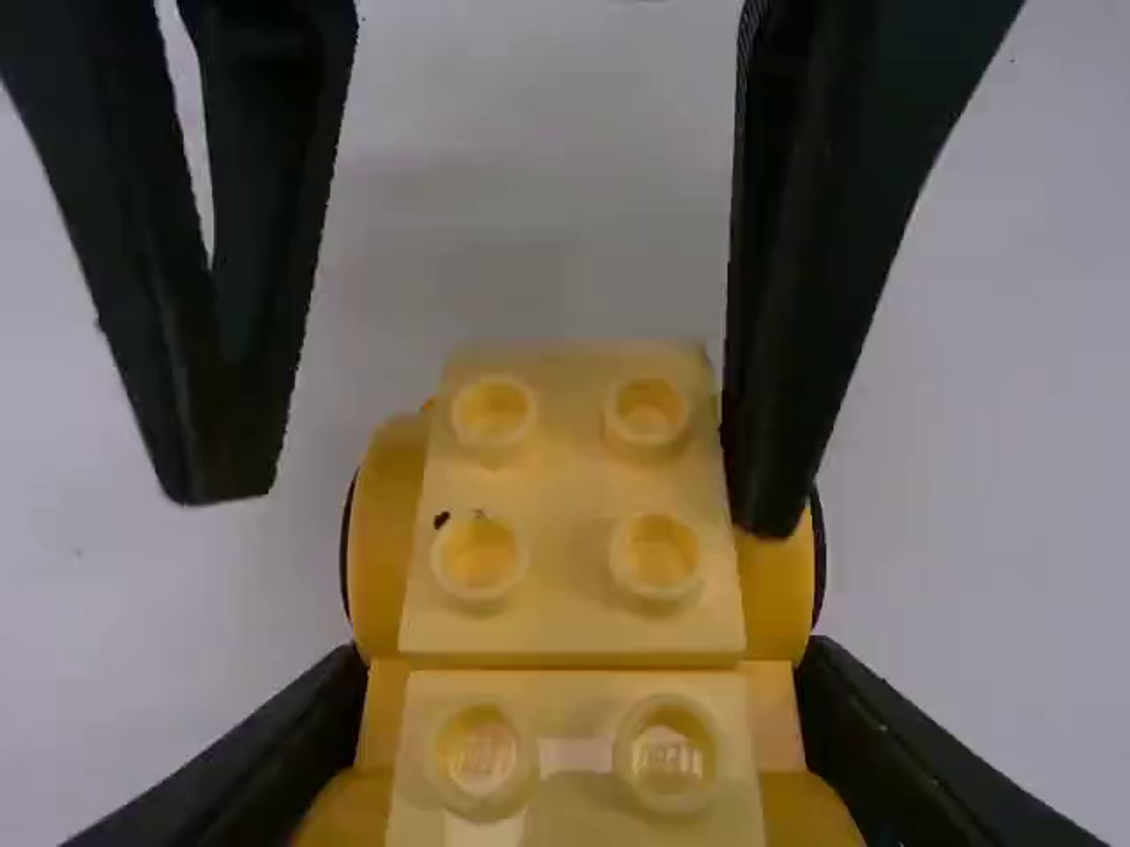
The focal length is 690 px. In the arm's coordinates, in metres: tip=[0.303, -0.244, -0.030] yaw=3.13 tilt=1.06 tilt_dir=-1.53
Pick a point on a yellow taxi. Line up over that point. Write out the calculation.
Yellow taxi: pixel (574, 532)
Where the gripper would land: (583, 680)
Error right in the image ~ 0.002 m
Error up in the image ~ 0.006 m
Image right, in the arm's axes = (cos(yaw), sin(yaw)) = (cos(3.13), sin(3.13)) = (-1.000, 0.012)
Image up, in the arm's axes = (-sin(yaw), cos(yaw)) = (-0.012, -1.000)
Move = error right * image right + error up * image up = 0.002 * (-1.000, 0.012) + 0.006 * (-0.012, -1.000) = (-0.002, -0.006) m
Goal = tip + move = (0.303, -0.244) + (-0.002, -0.006) = (0.301, -0.250) m
Length of the move = sqrt((-0.002)**2 + (-0.006)**2) = 0.006 m
Already lined up (within 0.02 m)? 0.006 < 0.02, so yes
